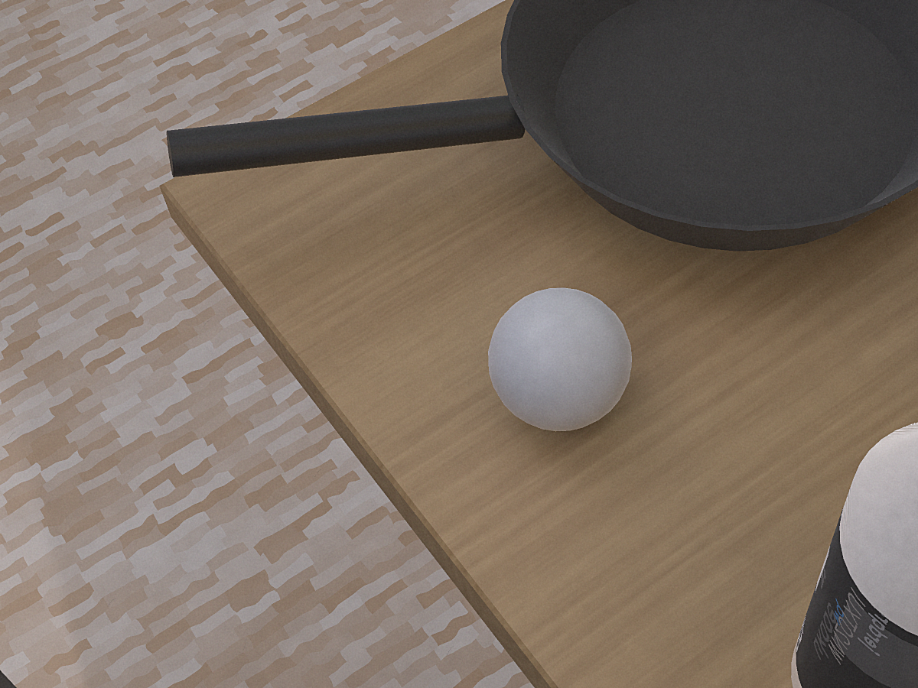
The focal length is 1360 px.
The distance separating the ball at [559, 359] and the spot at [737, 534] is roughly 10.7 cm.
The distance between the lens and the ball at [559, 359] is 56.4 cm.
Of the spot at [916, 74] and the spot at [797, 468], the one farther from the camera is the spot at [916, 74].
